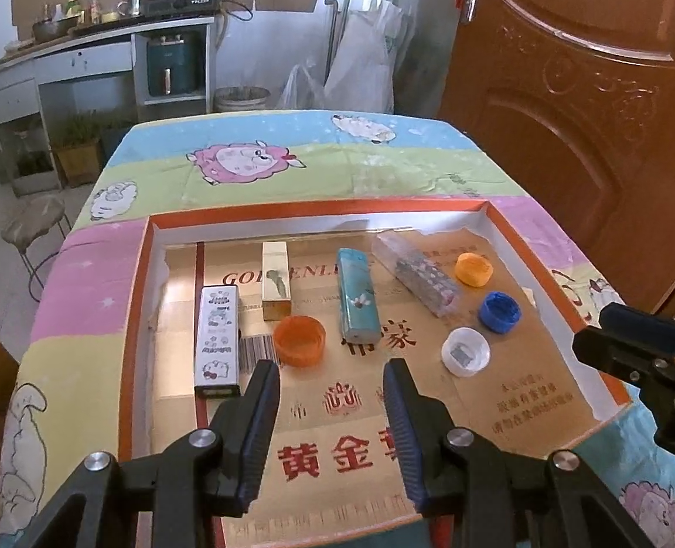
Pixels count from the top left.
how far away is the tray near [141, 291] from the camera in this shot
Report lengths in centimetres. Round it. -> 21
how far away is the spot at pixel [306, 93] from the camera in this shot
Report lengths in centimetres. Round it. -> 114
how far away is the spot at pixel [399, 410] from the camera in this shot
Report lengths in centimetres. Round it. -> 9
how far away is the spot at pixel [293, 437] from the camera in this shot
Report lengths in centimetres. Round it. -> 17
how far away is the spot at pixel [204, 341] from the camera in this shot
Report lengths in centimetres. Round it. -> 19
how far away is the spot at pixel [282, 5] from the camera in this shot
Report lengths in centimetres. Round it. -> 151
